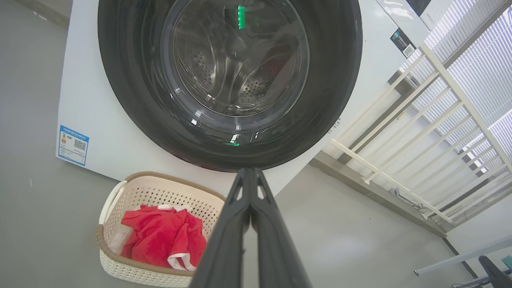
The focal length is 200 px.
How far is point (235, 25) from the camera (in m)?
0.377
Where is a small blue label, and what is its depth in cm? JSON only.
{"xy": [73, 141], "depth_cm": 46.8}
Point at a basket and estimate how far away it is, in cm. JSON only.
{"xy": [150, 188], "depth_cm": 51.2}
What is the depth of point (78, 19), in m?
0.328
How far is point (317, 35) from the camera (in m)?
0.351
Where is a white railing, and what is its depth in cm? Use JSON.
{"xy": [434, 178], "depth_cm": 202.9}
